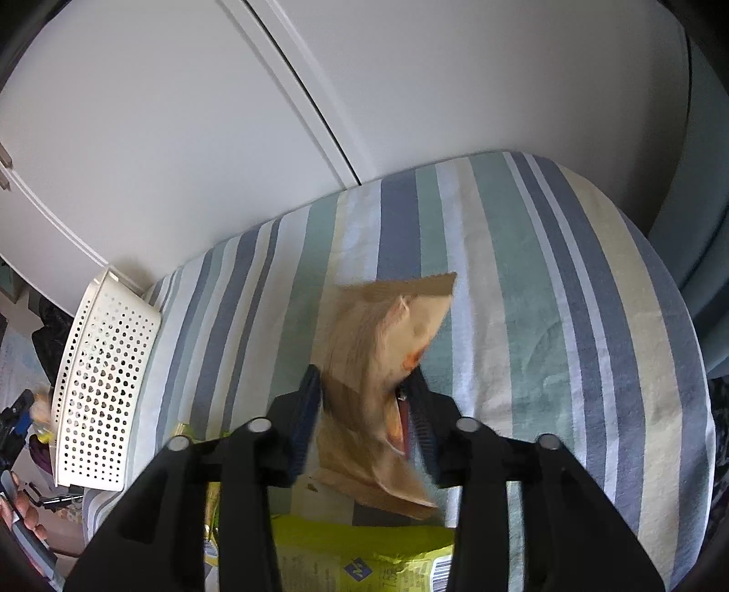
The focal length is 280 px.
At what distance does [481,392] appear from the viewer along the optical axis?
0.14 meters

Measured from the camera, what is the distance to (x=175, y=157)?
23.0 cm

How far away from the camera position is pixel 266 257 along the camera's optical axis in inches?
10.66

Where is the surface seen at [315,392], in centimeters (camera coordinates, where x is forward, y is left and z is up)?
(10.4, 1.9, -3.5)

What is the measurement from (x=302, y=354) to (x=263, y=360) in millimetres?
38

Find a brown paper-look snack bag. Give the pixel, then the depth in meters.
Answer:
(387, 346), 0.098 meters

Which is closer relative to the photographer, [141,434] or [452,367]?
[452,367]

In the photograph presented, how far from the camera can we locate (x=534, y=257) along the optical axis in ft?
0.52

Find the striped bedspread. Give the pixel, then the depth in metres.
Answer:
(570, 319), 0.132 metres

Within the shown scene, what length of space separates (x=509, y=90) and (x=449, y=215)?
157 mm

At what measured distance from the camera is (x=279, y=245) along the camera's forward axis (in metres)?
0.27

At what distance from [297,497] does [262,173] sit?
30.3 centimetres

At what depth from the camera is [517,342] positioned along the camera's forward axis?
14.1 centimetres

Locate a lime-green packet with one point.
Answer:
(365,556)

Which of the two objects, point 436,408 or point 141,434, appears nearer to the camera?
point 436,408

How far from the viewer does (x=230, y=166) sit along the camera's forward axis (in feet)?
0.85

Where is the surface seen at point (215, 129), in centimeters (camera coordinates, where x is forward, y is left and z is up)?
(21.8, 15.1, 17.6)

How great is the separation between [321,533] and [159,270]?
435 mm

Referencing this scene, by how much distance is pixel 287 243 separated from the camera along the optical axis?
0.27m
